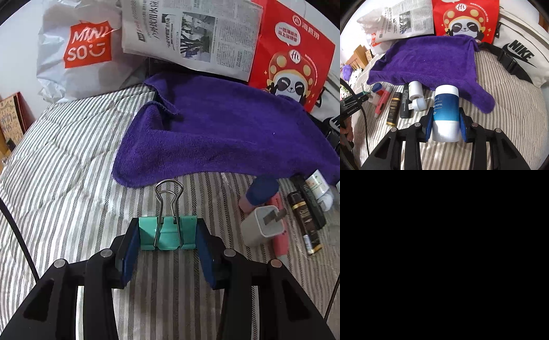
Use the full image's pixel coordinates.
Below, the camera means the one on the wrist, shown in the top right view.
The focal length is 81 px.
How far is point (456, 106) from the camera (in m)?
0.100
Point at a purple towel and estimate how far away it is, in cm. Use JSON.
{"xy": [431, 63], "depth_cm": 21.3}
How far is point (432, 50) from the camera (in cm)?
25.1
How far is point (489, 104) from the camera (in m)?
0.124
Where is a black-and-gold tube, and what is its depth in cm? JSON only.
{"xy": [394, 107], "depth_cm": 14.0}
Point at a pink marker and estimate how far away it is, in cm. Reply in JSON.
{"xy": [382, 102], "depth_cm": 14.8}
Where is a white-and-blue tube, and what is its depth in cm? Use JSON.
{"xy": [446, 104], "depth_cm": 9.7}
